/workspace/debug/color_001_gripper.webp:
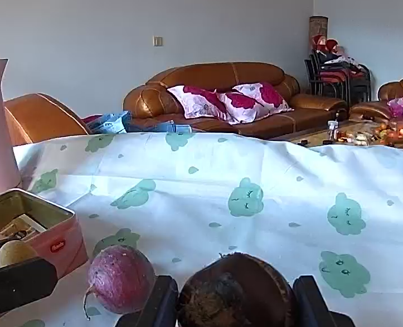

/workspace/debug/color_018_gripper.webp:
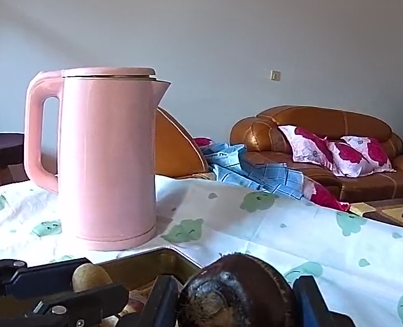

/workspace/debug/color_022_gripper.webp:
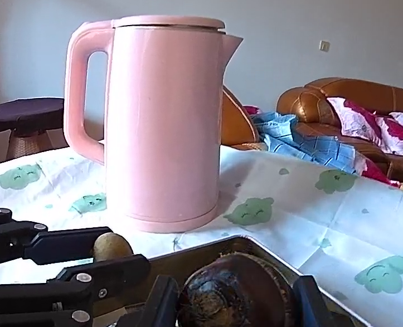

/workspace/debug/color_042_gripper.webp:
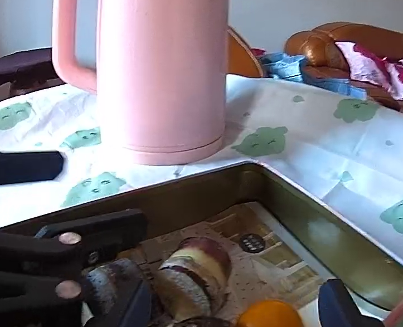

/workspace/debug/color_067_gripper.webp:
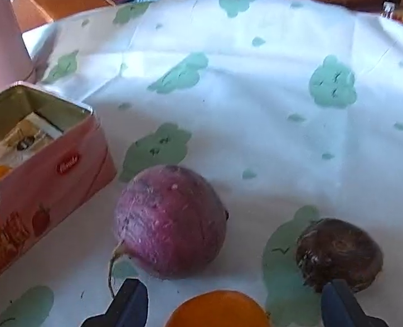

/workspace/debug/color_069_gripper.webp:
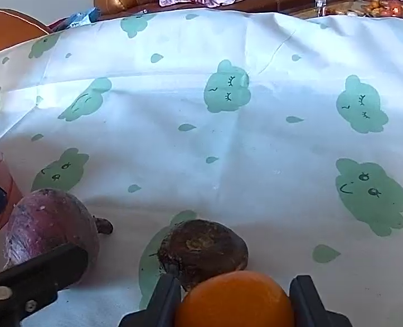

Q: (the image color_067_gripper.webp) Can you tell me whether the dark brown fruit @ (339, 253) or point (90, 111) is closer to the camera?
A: the dark brown fruit @ (339, 253)
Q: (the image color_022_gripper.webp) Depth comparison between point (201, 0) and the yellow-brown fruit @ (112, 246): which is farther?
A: point (201, 0)
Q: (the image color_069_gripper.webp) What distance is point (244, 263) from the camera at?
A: 0.5 feet
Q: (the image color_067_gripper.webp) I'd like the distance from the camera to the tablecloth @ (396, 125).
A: 0.8 feet
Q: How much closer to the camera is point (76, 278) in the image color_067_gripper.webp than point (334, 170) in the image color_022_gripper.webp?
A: 0.8 feet
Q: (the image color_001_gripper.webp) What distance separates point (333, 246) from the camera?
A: 1.0 feet
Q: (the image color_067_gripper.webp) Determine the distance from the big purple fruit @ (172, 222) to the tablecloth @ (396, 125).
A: 0.7 feet
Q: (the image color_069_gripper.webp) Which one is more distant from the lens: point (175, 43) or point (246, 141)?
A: point (175, 43)
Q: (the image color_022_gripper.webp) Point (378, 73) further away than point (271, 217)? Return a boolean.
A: true
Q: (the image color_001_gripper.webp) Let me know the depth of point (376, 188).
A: 1.2 feet
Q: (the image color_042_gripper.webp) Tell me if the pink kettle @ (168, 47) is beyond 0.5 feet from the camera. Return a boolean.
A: true
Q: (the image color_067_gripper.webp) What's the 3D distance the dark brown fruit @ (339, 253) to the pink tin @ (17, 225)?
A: 0.6 feet
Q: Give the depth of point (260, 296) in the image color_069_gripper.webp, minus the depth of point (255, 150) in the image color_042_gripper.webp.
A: -0.9 feet
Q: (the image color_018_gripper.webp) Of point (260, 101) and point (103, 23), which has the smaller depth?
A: point (103, 23)
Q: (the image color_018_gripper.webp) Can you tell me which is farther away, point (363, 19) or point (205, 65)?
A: point (363, 19)
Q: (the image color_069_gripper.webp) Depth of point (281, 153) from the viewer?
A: 0.8 feet
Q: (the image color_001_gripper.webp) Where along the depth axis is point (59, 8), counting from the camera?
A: 7.7 feet
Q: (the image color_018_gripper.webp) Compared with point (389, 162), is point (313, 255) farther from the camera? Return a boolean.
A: false
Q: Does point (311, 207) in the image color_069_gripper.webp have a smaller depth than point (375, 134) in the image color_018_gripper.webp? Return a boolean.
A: true
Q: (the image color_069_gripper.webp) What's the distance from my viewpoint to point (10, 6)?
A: 6.6 feet
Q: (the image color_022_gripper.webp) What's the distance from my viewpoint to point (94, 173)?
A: 1.6 feet
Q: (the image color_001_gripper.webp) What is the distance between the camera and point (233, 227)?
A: 1.2 feet
